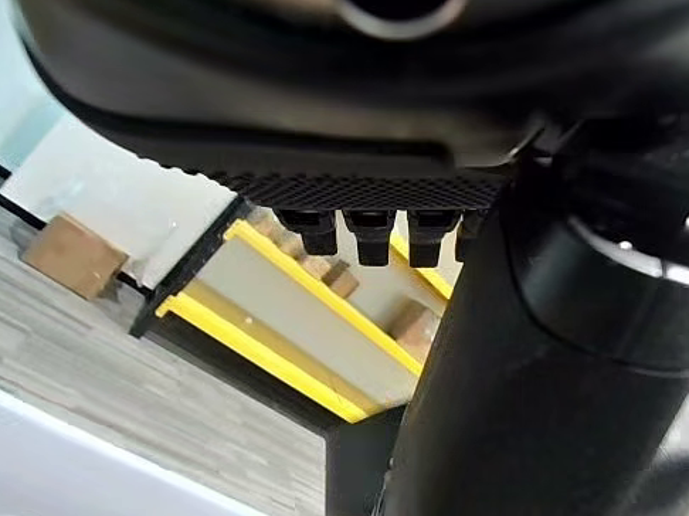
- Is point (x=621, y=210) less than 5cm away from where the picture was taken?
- no
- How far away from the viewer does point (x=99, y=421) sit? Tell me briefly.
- Looks like 106.9cm.
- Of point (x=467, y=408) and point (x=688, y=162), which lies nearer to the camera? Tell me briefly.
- Should be point (x=688, y=162).
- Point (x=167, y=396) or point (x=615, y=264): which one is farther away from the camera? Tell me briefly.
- Point (x=167, y=396) is further away.
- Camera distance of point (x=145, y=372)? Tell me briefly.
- It's roughly 139.1cm from the lens.
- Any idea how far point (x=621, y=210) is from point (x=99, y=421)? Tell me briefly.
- Around 123.9cm.
